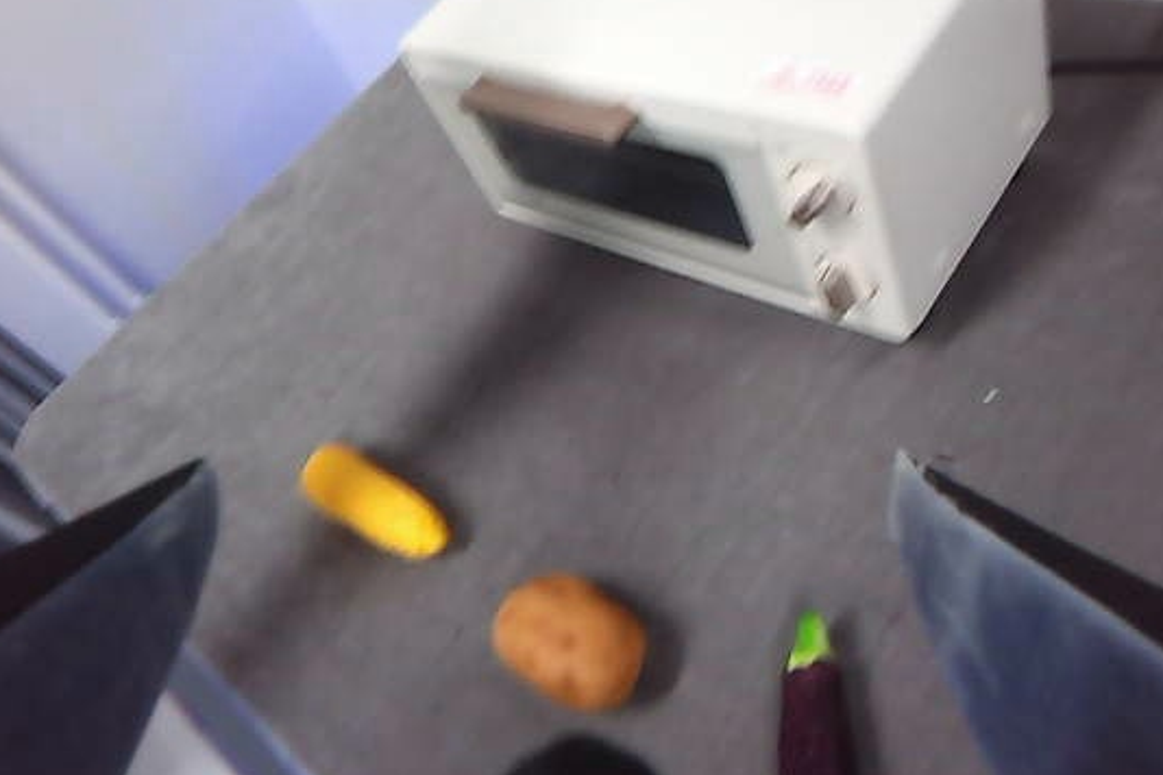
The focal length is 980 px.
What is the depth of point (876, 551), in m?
0.55
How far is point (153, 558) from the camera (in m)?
0.11
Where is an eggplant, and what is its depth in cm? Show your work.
Pixel: (815, 739)
Edges: (780, 715), (848, 715)
Apparent span = 848 - 780 = 68 px
Physical span ~ 3.3 cm
Distance from the camera = focal length * physical span / apparent span = 980 * 3.3 / 68 = 47.6 cm
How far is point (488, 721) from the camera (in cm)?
56.9
